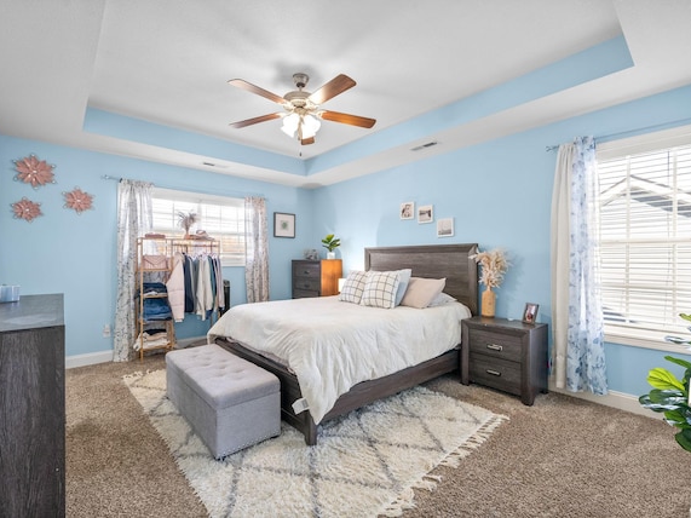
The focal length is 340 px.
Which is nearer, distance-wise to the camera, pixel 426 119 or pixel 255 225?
pixel 426 119

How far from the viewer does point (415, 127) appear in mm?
3700

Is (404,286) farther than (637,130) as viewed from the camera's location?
Yes

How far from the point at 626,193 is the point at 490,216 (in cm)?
114

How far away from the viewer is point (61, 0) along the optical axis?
67.3 inches

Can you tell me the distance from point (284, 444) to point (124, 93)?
3.27 m

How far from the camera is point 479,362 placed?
3284mm

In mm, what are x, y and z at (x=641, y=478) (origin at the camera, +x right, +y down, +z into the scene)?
(1670, 1239, 1962)

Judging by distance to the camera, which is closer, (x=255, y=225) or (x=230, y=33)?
(x=230, y=33)

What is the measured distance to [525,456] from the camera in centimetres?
217

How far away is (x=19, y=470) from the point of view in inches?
40.2

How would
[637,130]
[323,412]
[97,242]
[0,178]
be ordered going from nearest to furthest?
[323,412] → [637,130] → [0,178] → [97,242]

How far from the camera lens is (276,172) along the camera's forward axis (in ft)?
16.2

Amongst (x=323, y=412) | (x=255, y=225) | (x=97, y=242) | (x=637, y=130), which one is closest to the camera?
(x=323, y=412)

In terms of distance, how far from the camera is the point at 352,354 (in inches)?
99.7

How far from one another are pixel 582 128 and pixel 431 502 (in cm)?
320

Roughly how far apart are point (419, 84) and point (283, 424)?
298 cm

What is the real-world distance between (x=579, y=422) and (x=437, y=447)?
1201 millimetres

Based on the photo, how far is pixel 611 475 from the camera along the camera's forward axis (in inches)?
78.5

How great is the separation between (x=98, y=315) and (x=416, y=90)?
4.29m

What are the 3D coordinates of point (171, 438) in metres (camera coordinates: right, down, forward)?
(-1.19, 1.23, 2.34)

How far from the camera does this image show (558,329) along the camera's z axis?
3.10 metres

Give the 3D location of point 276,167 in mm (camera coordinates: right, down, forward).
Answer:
(-988, -1301, 4894)
